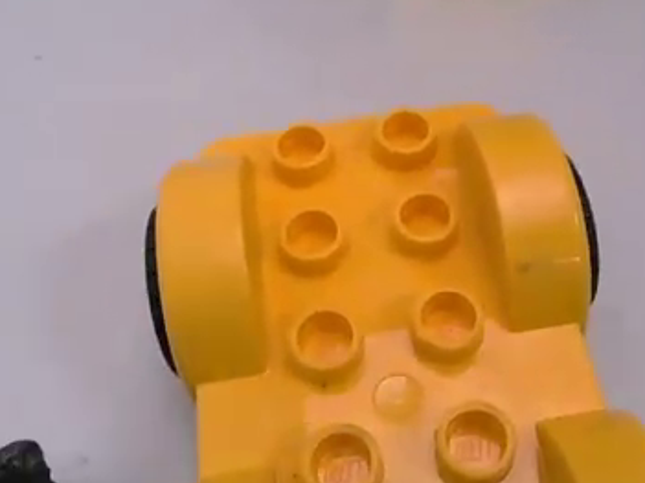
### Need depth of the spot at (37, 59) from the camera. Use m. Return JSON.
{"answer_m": 0.161}

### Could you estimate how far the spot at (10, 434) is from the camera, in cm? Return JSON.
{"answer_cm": 11.5}

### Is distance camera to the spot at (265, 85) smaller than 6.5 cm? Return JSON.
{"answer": false}

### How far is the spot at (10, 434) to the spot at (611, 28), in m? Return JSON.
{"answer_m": 0.139}

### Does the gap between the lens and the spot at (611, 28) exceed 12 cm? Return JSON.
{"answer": true}

